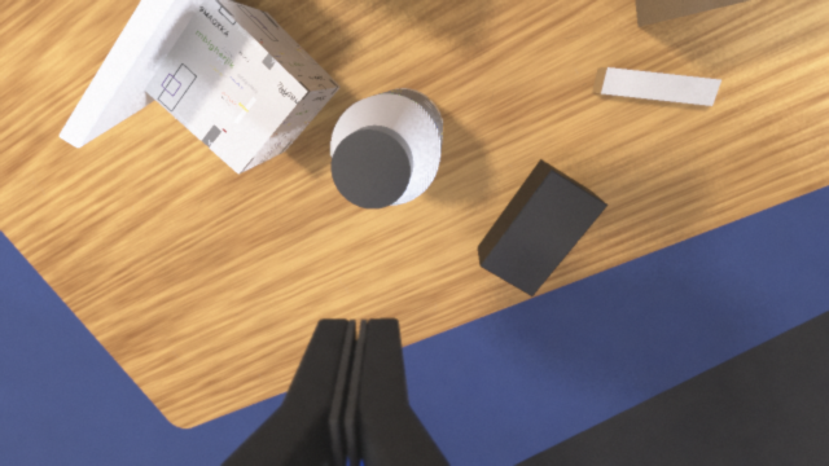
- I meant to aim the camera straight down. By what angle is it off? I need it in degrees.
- approx. 22 deg
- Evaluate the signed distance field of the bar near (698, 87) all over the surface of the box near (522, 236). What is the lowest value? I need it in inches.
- approx. 1.8 inches
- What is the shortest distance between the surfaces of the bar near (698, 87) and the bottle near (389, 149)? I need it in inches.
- approx. 3.5 inches
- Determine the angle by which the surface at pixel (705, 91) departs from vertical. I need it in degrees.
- approx. 90 deg
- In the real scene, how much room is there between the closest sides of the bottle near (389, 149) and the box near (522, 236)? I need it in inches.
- approx. 2.3 inches
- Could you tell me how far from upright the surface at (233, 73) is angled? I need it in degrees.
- approx. 90 deg
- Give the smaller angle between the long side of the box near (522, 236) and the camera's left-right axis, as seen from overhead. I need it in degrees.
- approx. 60 deg
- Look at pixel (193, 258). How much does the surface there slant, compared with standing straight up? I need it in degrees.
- approx. 90 deg
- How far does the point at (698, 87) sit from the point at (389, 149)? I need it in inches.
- approx. 7.3 inches
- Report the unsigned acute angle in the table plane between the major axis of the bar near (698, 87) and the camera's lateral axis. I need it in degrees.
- approx. 6 deg
